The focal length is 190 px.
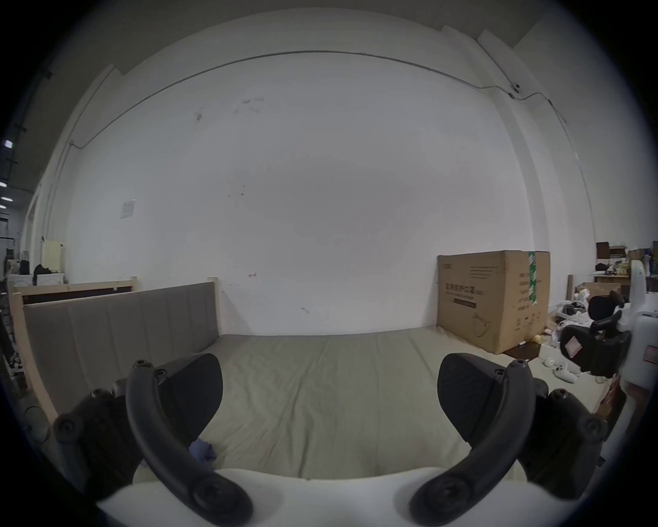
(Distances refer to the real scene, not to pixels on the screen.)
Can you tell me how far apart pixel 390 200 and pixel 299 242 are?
67.0 centimetres

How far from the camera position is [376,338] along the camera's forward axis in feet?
3.54

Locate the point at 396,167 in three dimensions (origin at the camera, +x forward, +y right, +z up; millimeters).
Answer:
(1233, 482, 689)

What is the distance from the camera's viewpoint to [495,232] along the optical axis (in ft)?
4.12

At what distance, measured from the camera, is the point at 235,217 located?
118.3 centimetres

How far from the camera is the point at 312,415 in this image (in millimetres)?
456

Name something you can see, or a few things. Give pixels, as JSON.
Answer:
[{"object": "blue shirt", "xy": [203, 451]}]

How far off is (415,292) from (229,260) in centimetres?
125.9

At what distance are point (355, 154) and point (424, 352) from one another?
4.253 ft

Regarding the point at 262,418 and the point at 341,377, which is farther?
the point at 341,377

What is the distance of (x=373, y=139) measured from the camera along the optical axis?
48.35 inches

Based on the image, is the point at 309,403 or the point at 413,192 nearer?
the point at 309,403

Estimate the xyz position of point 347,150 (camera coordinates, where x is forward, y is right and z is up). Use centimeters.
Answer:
(122.0, 12.7, 79.8)

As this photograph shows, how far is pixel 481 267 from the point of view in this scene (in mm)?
810

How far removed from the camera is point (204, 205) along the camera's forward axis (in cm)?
117.2

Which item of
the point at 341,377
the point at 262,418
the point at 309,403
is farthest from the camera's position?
the point at 341,377

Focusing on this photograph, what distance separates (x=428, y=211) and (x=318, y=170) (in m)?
0.82

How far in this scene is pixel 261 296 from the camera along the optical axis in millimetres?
1184
